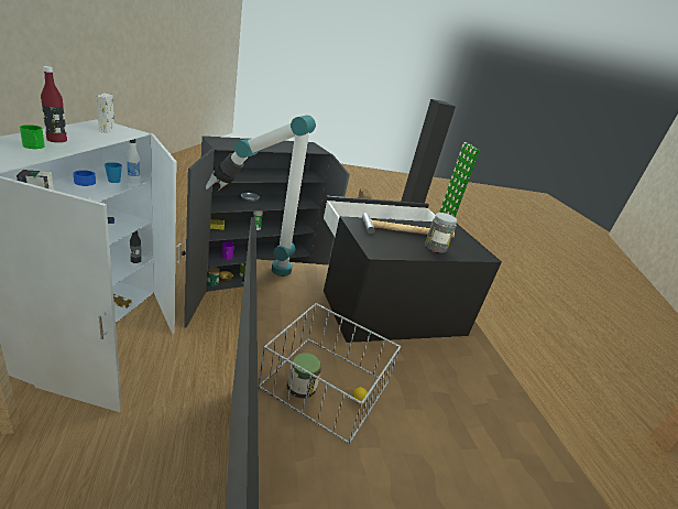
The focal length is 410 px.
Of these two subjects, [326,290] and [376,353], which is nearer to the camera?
[376,353]

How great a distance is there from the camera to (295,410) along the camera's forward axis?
1074mm

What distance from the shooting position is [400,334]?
1412 mm

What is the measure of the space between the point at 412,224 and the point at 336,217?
0.283m

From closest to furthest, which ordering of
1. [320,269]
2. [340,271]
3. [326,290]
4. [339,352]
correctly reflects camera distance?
[339,352], [340,271], [326,290], [320,269]

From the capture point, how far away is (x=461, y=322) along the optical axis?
1475 mm

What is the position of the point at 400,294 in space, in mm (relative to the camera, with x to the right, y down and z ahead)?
(197, 130, 1314)

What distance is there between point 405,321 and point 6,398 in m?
1.580

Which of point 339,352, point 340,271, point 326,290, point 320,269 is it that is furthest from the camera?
point 320,269

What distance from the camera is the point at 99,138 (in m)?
1.932

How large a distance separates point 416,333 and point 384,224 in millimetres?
400

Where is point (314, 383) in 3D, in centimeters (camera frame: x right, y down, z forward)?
(-6.7, 35.0, 110.0)

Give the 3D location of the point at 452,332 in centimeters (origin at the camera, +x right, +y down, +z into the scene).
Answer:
(41.7, 28.4, 149.0)

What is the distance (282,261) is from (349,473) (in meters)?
0.849

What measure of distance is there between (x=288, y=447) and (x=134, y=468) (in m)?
1.062

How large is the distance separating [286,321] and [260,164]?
163.7cm

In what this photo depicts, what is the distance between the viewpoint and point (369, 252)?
124.1 cm

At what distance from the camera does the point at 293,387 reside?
43.35 inches

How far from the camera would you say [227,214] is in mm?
2816

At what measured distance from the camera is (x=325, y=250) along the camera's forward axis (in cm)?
274.4

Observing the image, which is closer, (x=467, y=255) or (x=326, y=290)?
(x=467, y=255)

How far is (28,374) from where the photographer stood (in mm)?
1866
